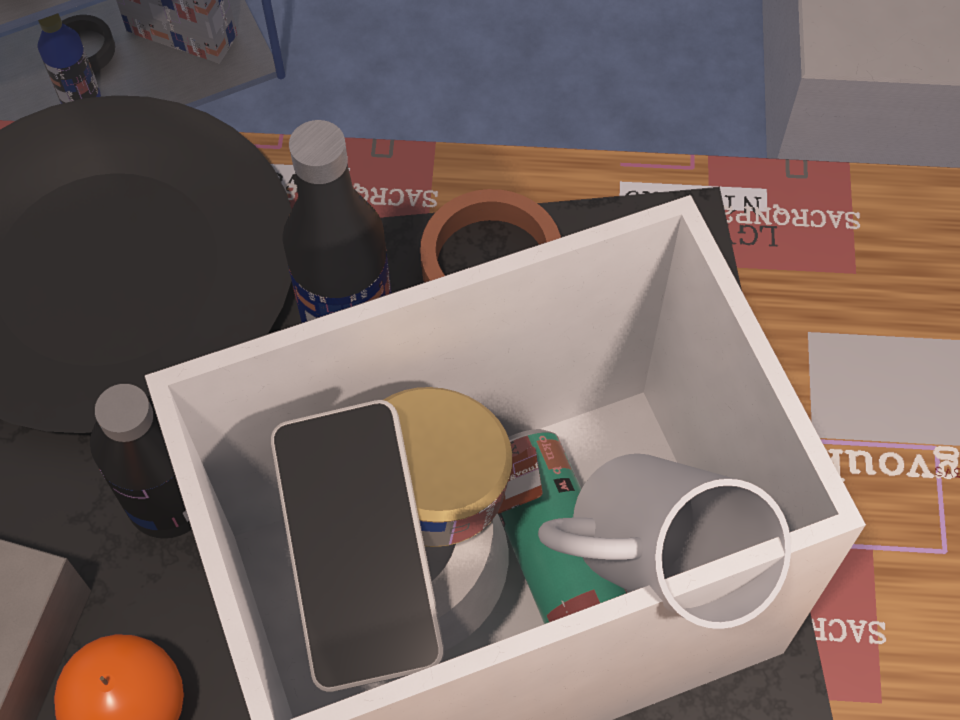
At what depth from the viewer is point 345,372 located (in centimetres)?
79.7

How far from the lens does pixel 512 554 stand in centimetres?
92.5

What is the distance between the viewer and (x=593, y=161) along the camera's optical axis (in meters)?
1.06

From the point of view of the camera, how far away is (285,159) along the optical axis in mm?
1066

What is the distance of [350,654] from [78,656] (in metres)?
0.19

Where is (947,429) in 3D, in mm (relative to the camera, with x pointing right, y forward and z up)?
(306, 967, -45)

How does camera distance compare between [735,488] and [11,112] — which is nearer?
[735,488]

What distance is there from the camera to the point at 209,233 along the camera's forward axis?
1.03 m

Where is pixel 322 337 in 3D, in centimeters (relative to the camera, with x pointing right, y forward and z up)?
(-8.0, 75.5, 1.1)

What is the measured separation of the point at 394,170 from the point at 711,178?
22.7cm

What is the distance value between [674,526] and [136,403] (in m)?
0.31

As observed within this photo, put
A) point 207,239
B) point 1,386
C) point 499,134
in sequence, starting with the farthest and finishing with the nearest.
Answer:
point 499,134
point 207,239
point 1,386

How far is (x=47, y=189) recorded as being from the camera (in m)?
1.05

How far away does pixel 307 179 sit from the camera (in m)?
0.80

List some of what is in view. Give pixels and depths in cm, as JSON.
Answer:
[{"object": "plate", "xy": [128, 250], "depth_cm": 102.7}, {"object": "mug", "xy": [692, 539], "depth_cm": 78.4}]

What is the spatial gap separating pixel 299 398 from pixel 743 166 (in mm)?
418

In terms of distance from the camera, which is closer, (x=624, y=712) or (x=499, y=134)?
(x=624, y=712)

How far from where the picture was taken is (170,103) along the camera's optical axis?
1.06 m
